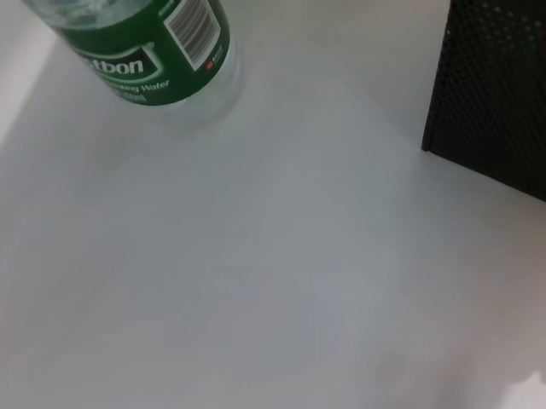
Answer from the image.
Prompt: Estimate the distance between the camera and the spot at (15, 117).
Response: 265 millimetres

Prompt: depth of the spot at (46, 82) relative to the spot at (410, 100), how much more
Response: 38 millimetres

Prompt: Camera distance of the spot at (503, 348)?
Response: 194 millimetres

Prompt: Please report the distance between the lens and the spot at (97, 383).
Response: 218 millimetres

